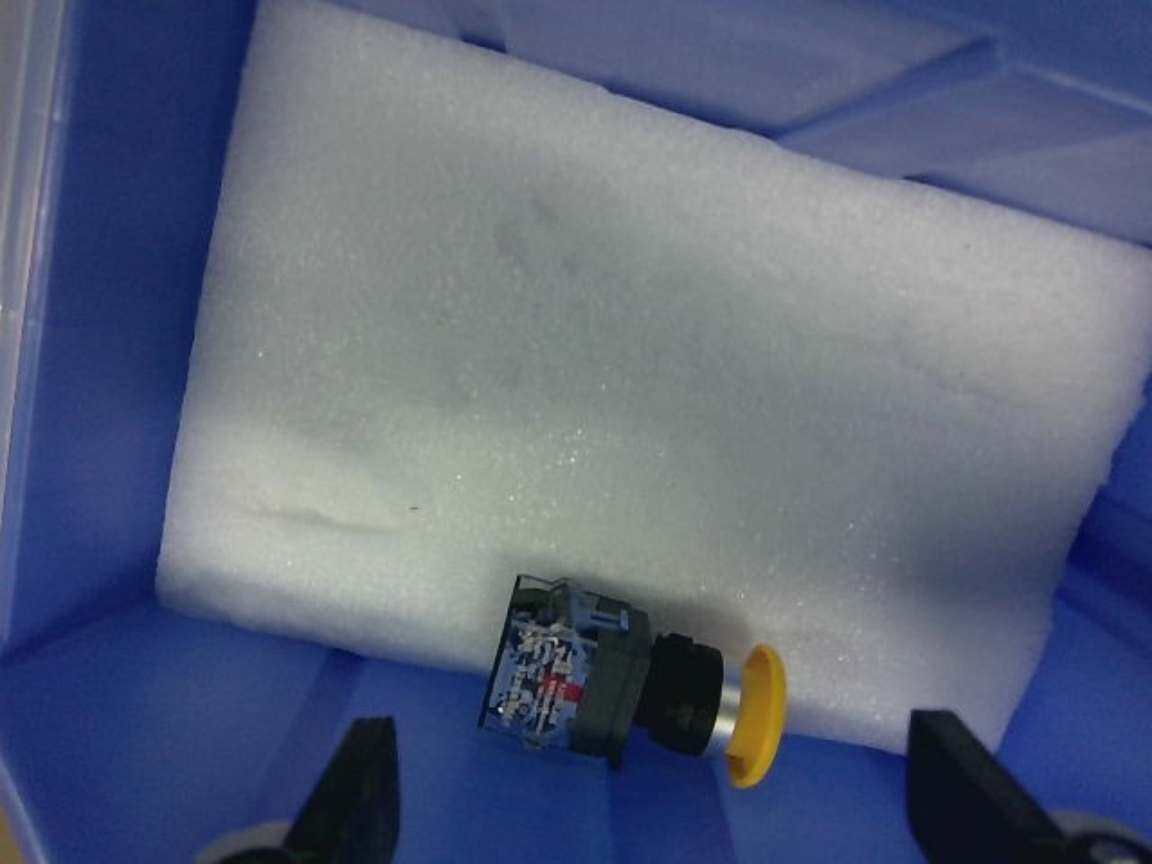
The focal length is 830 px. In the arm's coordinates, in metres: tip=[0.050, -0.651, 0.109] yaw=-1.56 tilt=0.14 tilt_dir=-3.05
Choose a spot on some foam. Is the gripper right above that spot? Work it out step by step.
Foam: pixel (630, 360)
Where the gripper would land: (620, 563)
Offset right in the image ≈ 0.004 m
Offset up in the image ≈ 0.059 m
Image right, in the arm's axes = (cos(yaw), sin(yaw)) = (cos(-1.56), sin(-1.56)) = (0.011, -1.000)
Image up, in the arm's axes = (-sin(yaw), cos(yaw)) = (1.000, 0.011)
Move = offset right × image right + offset up × image up = 0.004 × (0.011, -1.000) + 0.059 × (1.000, 0.011) = (0.059, -0.003) m
Goal = tip + move = (0.050, -0.651) + (0.059, -0.003) = (0.109, -0.654) m
Distance to move = √(0.059² + (-0.003)²) = 0.059 m
Lined up (within 0.02 m)? 0.059 ≥ 0.02, so no
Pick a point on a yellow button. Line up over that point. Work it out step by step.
Yellow button: pixel (630, 684)
Where the gripper would land: (620, 563)
Offset right in the image ≈ 0.001 m
Offset up in the image ≈ -0.020 m
Image right, in the arm's axes = (cos(yaw), sin(yaw)) = (cos(-1.56), sin(-1.56)) = (0.011, -1.000)
Image up, in the arm's axes = (-sin(yaw), cos(yaw)) = (1.000, 0.011)
Move = offset right × image right + offset up × image up = 0.001 × (0.011, -1.000) + (-0.020) × (1.000, 0.011) = (-0.020, -0.001) m
Goal = tip + move = (0.050, -0.651) + (-0.020, -0.001) = (0.030, -0.652) m
Distance to move = √((-0.020)² + (-0.001)²) = 0.02002 m
Lined up before moving (within 0.02 m)? 0.02002 ≥ 0.02, so no
